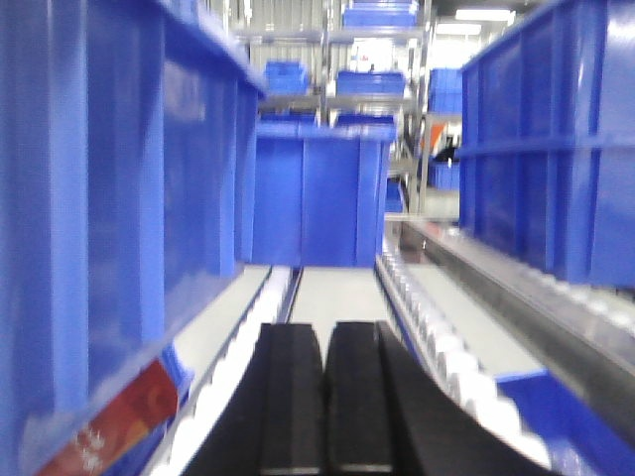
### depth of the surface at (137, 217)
It's 22.0 centimeters away.

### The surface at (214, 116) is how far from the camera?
Its depth is about 35.7 centimeters.

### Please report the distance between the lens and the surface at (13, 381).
It's roughly 16.2 centimeters from the lens.

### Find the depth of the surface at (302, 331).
Estimated at 10.5 centimeters.

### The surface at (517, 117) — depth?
The depth is 70.3 centimeters.

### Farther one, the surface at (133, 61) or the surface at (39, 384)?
The surface at (133, 61) is farther.

